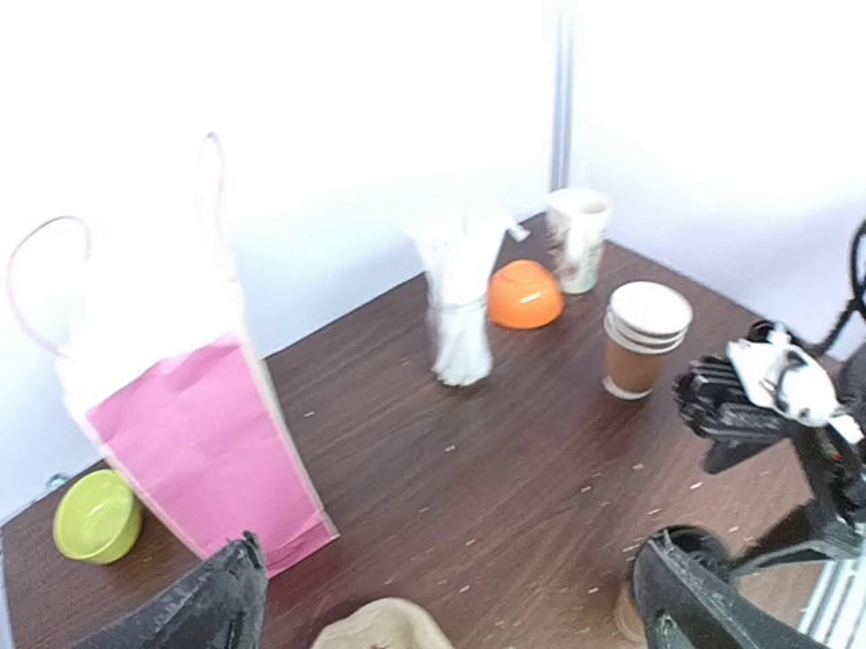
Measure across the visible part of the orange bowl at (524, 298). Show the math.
Physical span ≈ 10.1 cm
Edge pixels: (526, 260), (526, 329)
Span in pixels = 329 − 260 = 69 px
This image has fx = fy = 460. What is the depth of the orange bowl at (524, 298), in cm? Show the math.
Distance = focal length × physical span ÷ span in pixels = 460 × 10.1 ÷ 69 = 67.3 cm
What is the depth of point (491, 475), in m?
0.456
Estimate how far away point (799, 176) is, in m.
0.508
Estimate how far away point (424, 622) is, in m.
0.307
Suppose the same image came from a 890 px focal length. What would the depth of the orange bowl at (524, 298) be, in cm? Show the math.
Distance = focal length × physical span ÷ span in pixels = 890 × 10.1 ÷ 69 = 130.3 cm
